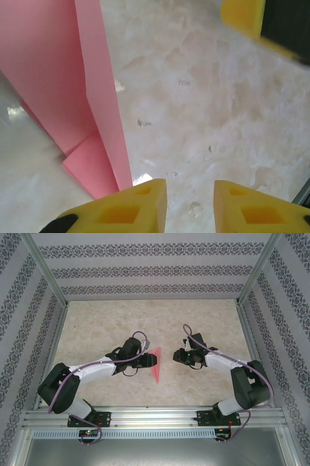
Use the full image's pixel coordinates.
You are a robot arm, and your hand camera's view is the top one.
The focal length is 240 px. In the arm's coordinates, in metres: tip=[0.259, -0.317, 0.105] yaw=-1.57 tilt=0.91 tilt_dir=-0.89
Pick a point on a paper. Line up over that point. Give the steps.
Paper: pixel (55, 78)
Going straight down, the gripper lands at: (94, 160)
Offset right in the image: about -0.026 m
Offset up in the image: about 0.052 m
Image right, in the arm's axes = (cos(yaw), sin(yaw)) = (cos(-1.57), sin(-1.57)) = (0.001, -1.000)
Image up, in the arm's axes = (-sin(yaw), cos(yaw)) = (1.000, 0.001)
Move = offset right * image right + offset up * image up = -0.026 * (0.001, -1.000) + 0.052 * (1.000, 0.001) = (0.052, 0.026) m
Target = tip + move = (0.259, -0.317) + (0.052, 0.026) = (0.311, -0.291) m
Distance to move = sqrt(0.052^2 + 0.026^2) = 0.058 m
Lined up before the move (within 0.02 m)? 0.058 >= 0.02, so no
